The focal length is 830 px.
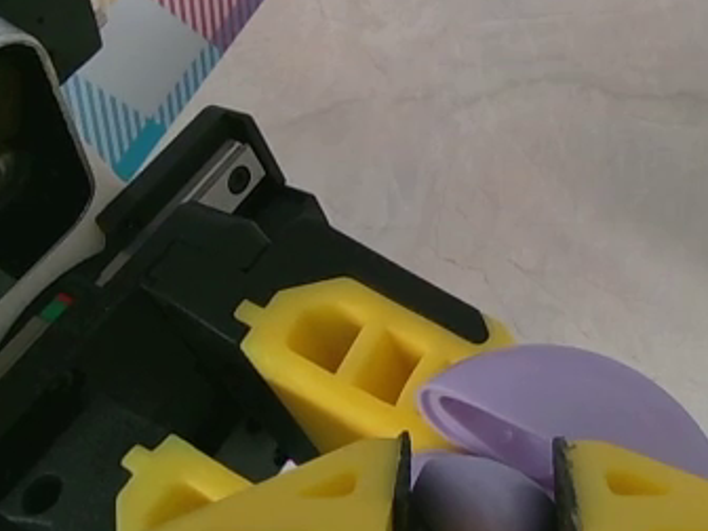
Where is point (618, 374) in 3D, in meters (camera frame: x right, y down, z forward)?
(0.035, 0.014, 0.108)

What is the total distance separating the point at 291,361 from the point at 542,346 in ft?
0.132

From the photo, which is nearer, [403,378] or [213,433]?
[403,378]

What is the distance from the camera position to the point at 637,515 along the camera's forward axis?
7.1 cm

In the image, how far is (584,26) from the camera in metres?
0.452

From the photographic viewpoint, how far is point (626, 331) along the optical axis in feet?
1.205

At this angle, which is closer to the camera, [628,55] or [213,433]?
[213,433]

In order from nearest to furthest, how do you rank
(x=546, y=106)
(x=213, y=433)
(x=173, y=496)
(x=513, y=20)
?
(x=173, y=496), (x=213, y=433), (x=546, y=106), (x=513, y=20)

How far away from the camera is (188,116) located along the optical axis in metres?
0.696

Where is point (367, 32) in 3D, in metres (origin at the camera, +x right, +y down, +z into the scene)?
(0.010, -0.166, 0.583)

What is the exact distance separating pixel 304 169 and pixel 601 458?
49.5cm

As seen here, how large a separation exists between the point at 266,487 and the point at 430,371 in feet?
0.174

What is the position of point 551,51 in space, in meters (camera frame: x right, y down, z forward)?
(0.114, -0.124, 0.462)

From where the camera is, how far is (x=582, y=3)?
0.460 m

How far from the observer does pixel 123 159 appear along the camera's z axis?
30.08 inches

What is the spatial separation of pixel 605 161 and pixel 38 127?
1.140 feet

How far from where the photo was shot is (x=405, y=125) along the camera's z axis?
519mm

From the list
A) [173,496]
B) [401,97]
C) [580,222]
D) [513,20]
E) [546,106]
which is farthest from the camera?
[401,97]

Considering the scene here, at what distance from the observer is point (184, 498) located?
0.124 m

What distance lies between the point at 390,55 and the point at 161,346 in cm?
43.9

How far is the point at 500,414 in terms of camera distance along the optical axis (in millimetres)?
108

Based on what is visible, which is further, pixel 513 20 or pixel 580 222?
pixel 513 20

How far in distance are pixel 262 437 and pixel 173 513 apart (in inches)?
2.10
